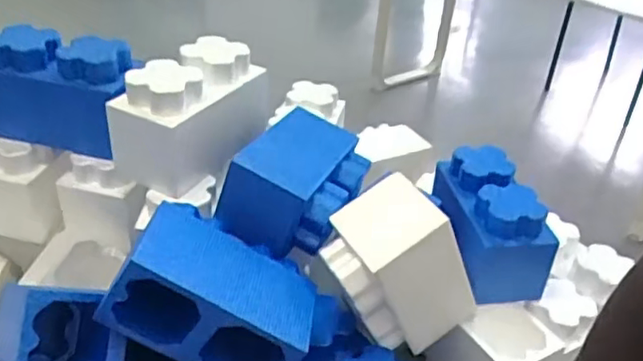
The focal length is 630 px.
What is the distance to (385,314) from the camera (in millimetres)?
1124

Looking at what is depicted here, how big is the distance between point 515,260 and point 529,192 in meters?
0.136

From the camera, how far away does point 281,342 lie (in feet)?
3.145

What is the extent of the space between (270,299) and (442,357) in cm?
43.7

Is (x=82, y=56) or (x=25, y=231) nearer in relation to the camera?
(x=82, y=56)

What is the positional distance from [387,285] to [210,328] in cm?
29.2

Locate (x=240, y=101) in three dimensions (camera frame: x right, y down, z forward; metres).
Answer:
(-0.159, -0.156, 1.234)

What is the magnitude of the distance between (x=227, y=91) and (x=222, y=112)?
0.232ft

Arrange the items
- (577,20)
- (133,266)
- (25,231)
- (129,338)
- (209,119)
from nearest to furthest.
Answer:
(133,266)
(129,338)
(209,119)
(25,231)
(577,20)

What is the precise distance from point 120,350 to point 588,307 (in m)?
0.901

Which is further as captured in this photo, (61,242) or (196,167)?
(61,242)

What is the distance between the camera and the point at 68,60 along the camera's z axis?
1.159 metres

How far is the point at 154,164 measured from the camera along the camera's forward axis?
3.884 feet

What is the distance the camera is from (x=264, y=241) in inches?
44.97

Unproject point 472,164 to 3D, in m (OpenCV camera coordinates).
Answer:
(0.317, -0.033, 1.326)

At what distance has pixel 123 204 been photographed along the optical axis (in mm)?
1252

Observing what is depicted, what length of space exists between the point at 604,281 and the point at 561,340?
23.2 centimetres

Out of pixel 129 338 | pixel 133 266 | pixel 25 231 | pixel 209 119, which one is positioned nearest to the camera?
pixel 133 266

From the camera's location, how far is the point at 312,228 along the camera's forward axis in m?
1.110

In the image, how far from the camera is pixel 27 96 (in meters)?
1.210

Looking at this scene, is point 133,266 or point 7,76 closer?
point 133,266

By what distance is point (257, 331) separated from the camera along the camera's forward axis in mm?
953

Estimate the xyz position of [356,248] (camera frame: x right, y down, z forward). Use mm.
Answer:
(57, 112, 1033)
